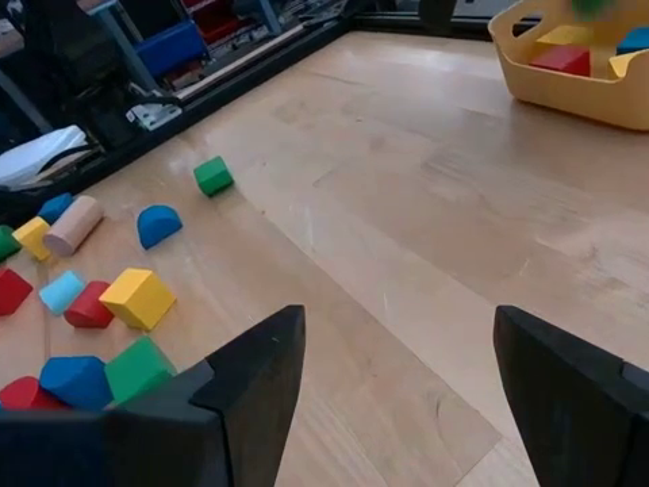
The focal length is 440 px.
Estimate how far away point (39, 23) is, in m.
0.45
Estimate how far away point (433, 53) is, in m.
0.49
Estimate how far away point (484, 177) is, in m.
0.30
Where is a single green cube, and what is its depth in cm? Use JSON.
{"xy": [212, 175], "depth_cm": 40.6}
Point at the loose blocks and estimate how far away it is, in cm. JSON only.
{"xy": [84, 292], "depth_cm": 32.9}
